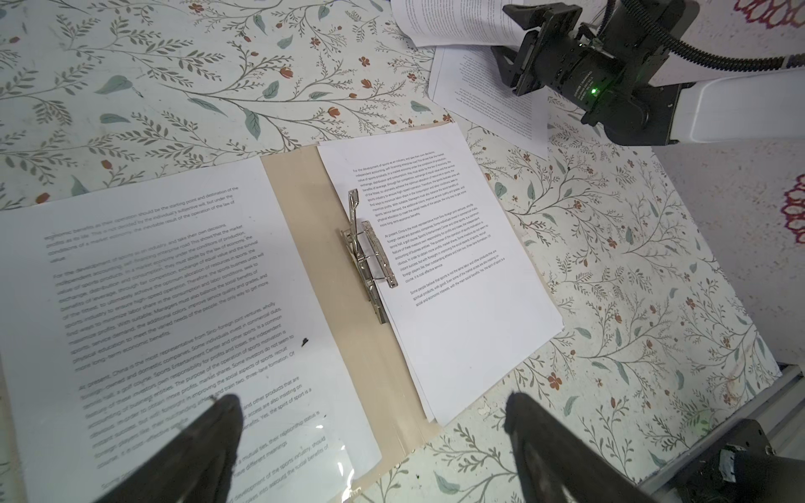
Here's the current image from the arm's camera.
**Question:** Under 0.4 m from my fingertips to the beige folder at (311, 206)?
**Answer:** yes

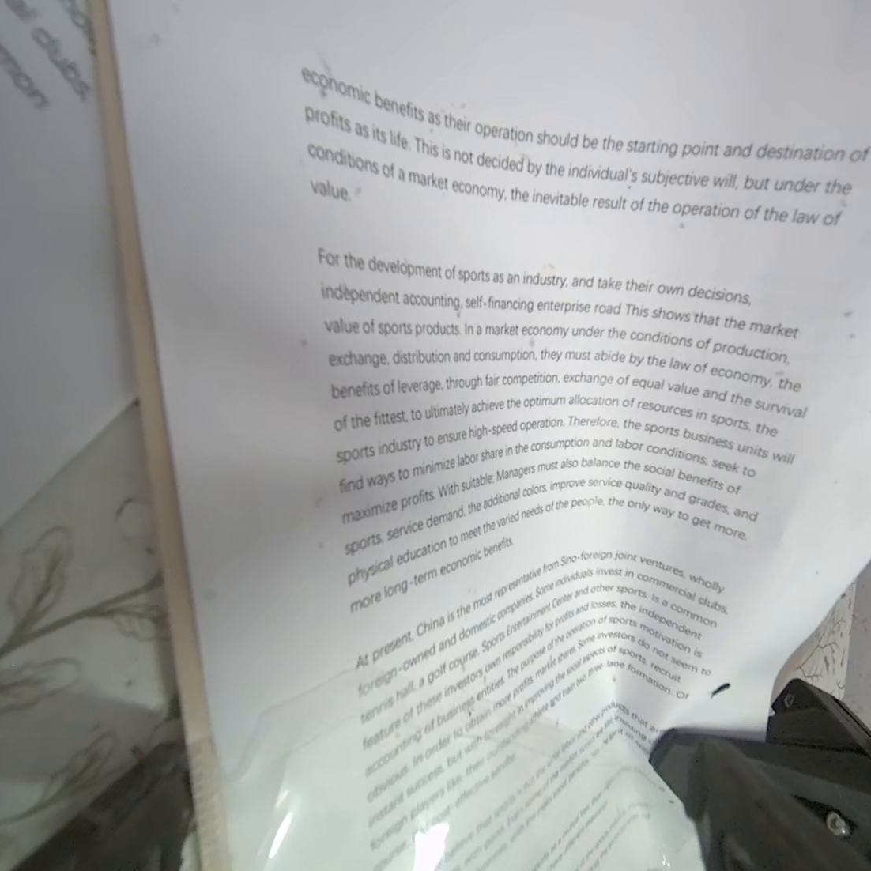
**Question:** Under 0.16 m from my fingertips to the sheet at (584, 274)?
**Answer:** yes

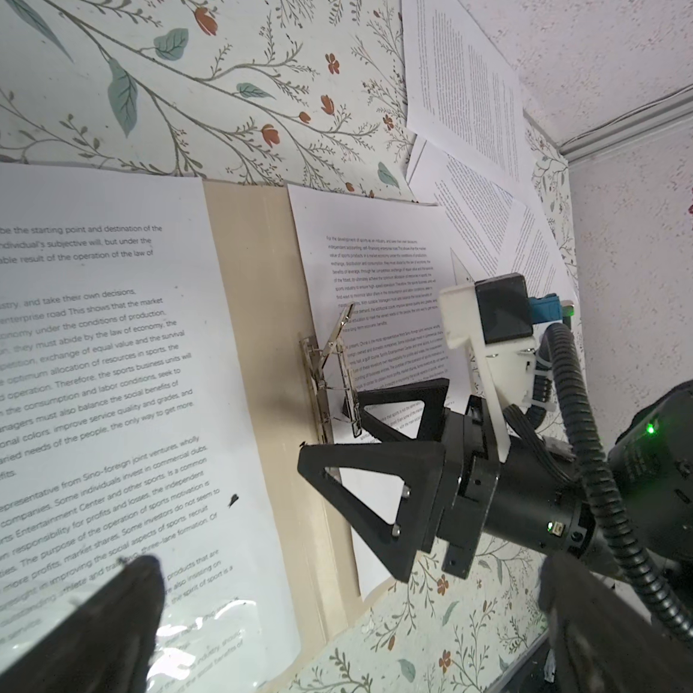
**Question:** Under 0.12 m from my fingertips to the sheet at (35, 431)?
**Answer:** no

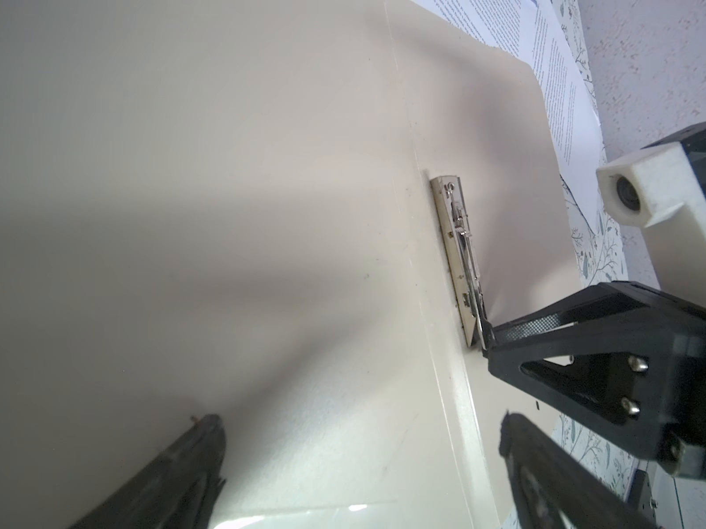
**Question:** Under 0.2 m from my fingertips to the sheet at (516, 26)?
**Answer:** no

